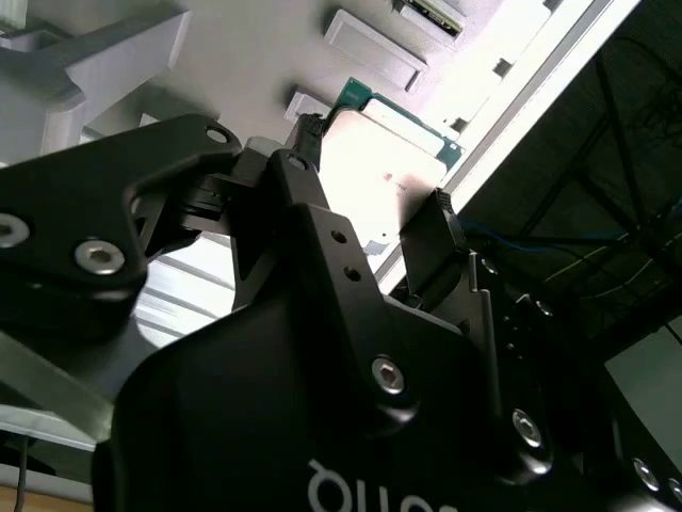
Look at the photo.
Input: Need depth of the point at (320, 69) from the camera. In centimeters, please. Just the number.
Output: 24.0
Input: Based on this photo, what's the distance between the point at (650, 101) and the point at (292, 125)? In centimeters, please. Just the number.
Output: 119.2
Input: distance from the point at (124, 336) to the point at (320, 69)? In centimeters, please. Just the number.
Output: 21.1
Input: How far from the camera would you say the point at (292, 125) is? In centimeters, please. Just the number.
Output: 25.9
Input: Could you estimate how far the point at (650, 101) is from the camera? In centimeters, please. Just the number.
Output: 106.3
